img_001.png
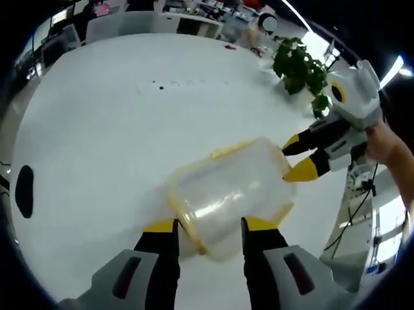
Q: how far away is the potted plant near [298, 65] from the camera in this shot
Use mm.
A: About 379 millimetres
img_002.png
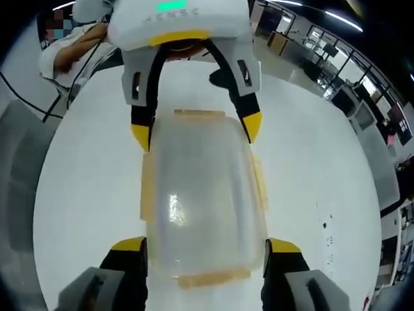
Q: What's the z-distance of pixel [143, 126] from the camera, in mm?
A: About 143 millimetres
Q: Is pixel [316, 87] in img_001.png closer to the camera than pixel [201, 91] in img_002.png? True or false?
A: False
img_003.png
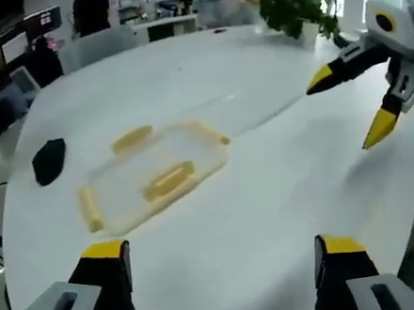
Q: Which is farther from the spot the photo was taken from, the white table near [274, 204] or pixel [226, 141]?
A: Pixel [226, 141]
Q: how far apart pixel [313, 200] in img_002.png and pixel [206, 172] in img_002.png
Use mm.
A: About 216 millimetres
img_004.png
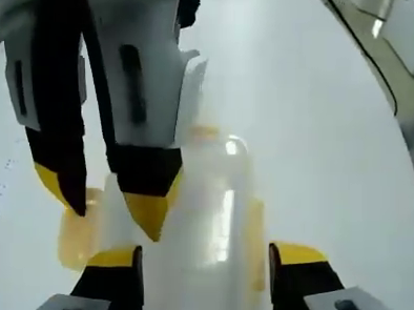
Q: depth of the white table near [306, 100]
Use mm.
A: About 289 millimetres
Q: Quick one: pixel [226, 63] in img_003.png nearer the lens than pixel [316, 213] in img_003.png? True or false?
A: False
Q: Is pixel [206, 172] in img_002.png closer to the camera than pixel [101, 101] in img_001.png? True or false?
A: True
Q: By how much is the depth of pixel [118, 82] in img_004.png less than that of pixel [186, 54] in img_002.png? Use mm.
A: 62 millimetres
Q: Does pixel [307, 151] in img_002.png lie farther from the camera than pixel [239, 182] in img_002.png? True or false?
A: True
